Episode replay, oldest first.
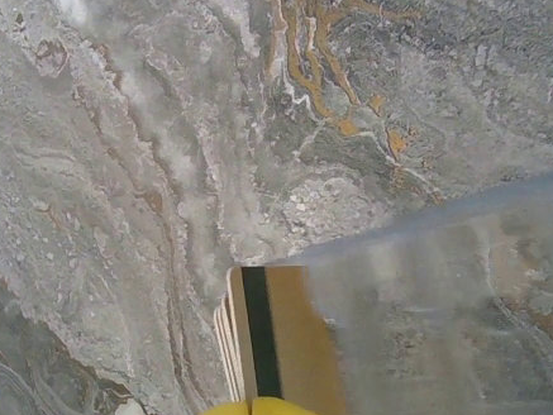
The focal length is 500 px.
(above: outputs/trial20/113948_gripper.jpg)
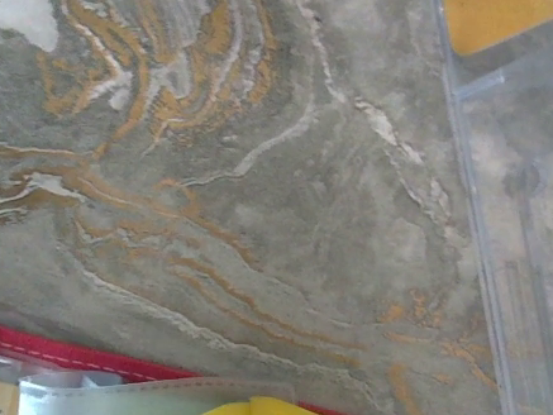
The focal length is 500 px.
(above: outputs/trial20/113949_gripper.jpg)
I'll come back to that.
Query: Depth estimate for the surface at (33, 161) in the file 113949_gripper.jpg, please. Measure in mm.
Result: The depth is 96 millimeters.
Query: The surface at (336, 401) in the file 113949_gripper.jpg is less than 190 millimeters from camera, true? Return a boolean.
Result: true
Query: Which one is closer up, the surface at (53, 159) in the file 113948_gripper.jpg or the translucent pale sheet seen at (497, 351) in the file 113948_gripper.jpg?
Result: Should be the translucent pale sheet seen at (497, 351) in the file 113948_gripper.jpg.
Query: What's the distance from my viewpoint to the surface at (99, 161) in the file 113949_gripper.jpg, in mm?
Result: It's 97 millimeters away.
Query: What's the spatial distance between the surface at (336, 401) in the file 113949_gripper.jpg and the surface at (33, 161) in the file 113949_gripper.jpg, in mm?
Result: Approximately 78 millimeters.
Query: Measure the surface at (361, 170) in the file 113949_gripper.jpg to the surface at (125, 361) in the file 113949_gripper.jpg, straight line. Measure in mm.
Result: ~61 millimeters
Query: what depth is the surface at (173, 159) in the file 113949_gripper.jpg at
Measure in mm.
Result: Maybe 97 millimeters.
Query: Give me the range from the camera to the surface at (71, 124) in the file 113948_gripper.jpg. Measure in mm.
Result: Somewhere near 208 millimeters.
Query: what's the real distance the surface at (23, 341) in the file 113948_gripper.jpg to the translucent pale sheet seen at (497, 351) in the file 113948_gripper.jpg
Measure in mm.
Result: Straight line: 207 millimeters.
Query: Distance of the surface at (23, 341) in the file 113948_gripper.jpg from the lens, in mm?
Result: The surface at (23, 341) in the file 113948_gripper.jpg sits about 228 millimeters away.
